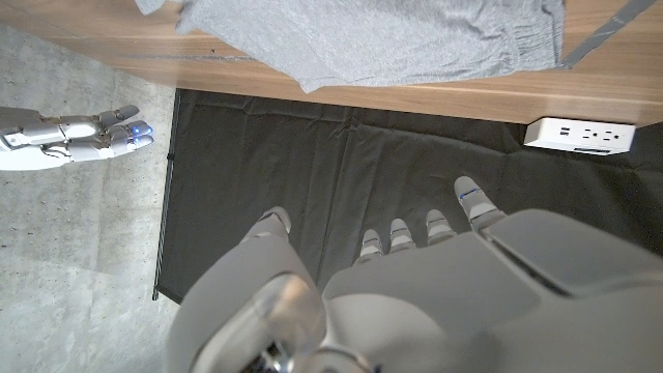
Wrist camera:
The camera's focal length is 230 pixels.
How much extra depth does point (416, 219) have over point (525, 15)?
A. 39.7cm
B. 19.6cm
A. 39.7cm
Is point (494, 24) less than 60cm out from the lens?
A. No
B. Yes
B. Yes
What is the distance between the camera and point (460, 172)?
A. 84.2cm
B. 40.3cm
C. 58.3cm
C. 58.3cm
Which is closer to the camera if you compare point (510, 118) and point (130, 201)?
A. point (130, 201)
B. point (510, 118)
B. point (510, 118)
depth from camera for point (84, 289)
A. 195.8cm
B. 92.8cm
B. 92.8cm
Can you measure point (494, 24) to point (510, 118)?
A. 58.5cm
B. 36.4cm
B. 36.4cm
